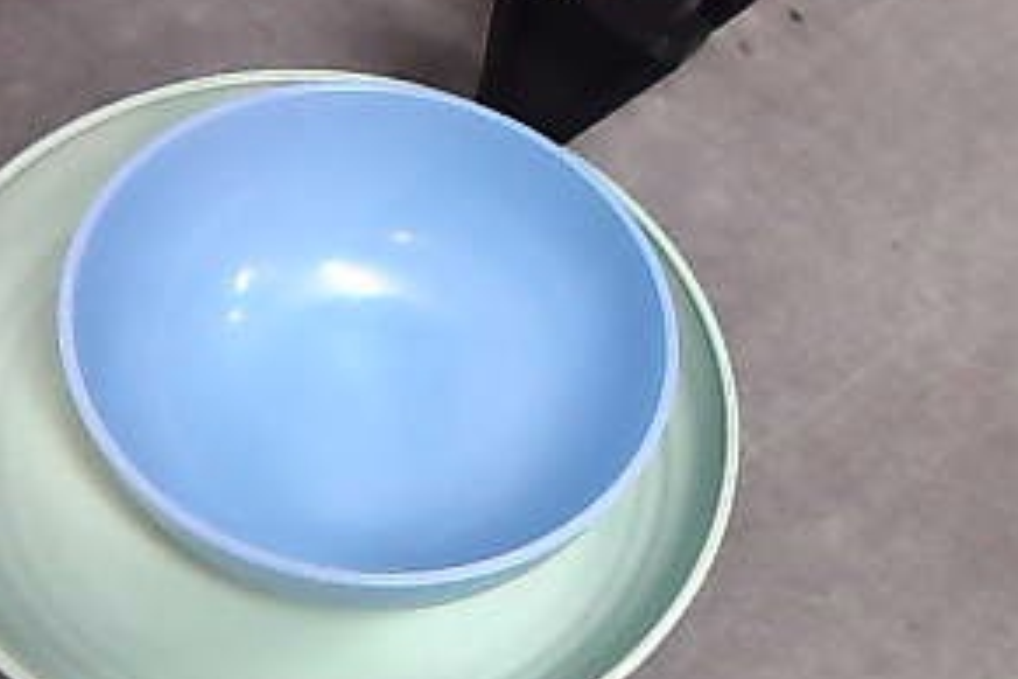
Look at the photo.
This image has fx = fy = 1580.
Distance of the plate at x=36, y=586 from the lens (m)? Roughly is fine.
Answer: 0.34 m
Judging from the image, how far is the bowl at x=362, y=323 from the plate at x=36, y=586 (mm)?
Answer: 101 mm
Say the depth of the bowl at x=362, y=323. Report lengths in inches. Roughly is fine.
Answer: 16 in
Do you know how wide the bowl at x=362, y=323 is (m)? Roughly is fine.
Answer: 0.13 m
